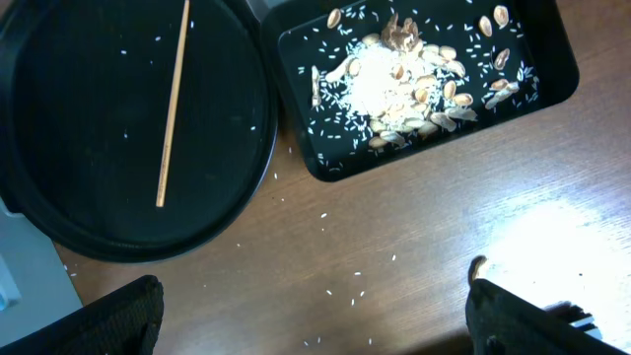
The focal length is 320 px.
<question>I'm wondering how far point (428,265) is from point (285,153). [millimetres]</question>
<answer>204 millimetres.</answer>
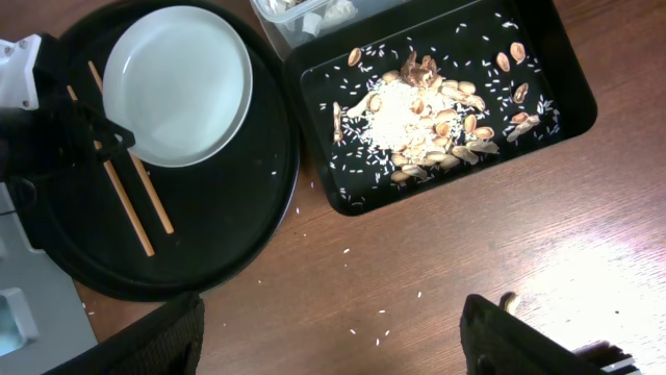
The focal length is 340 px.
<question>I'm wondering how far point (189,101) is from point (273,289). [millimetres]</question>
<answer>244 millimetres.</answer>
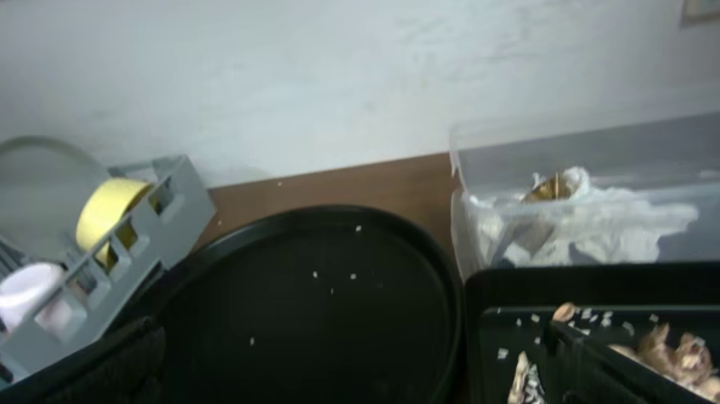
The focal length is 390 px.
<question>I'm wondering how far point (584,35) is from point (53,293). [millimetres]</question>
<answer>679 millimetres.</answer>
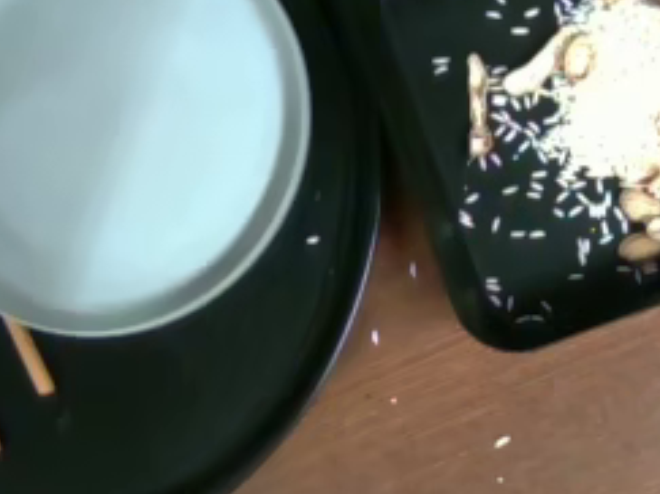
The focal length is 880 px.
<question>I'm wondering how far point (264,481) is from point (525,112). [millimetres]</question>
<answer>200 millimetres.</answer>
